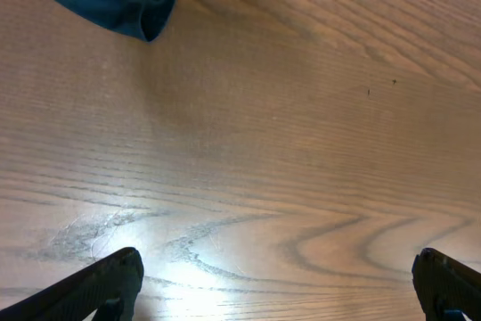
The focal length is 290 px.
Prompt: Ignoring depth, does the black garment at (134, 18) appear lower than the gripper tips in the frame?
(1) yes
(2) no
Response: 2

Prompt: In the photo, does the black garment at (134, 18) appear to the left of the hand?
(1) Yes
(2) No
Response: 1

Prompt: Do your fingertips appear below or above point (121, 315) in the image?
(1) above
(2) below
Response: 1

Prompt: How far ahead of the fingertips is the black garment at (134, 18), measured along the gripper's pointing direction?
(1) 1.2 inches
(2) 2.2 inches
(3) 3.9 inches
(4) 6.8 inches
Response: 4

